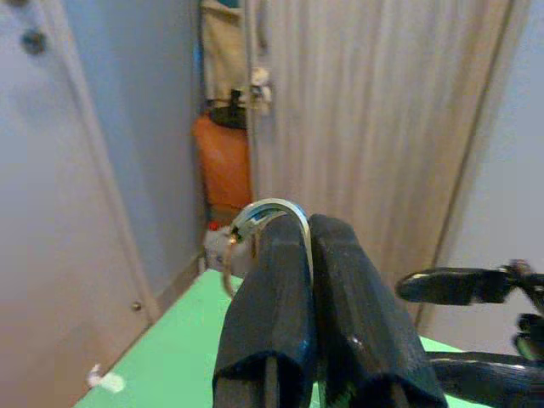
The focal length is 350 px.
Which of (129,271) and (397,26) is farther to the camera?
(129,271)

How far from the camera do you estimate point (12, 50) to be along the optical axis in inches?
23.94

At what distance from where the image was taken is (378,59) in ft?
2.322

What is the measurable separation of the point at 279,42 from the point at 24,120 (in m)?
0.539

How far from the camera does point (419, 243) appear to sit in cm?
87.2

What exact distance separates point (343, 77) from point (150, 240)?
2.319 ft

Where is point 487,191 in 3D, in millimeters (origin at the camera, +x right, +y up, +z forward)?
(382, 25, 617)

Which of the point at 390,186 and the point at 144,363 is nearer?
the point at 144,363

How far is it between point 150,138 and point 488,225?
2.749ft

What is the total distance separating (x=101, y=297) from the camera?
902 millimetres

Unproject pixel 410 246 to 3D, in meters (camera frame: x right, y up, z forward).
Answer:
(0.347, -0.107, 0.887)

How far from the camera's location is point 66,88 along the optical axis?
0.716 metres

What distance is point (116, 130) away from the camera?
85.3 centimetres

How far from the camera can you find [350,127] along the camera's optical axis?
0.798 m

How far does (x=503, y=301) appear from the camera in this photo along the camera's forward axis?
0.691ft

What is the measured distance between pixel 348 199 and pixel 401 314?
83.8 cm

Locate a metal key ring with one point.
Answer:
[270, 212]

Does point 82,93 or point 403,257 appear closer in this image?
point 82,93
